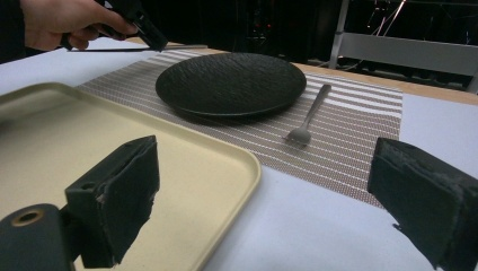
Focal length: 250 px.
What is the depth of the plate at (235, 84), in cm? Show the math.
Real size: about 20.1 cm
Edges: (156, 84), (304, 84)
Size in pixels = 304 - 156 = 148 px
Distance = focal length * real size / size in pixels = 250 * 20.1 / 148 = 34.0 cm
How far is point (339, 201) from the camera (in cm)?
19.8
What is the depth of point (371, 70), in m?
1.926
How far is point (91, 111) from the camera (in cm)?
31.6
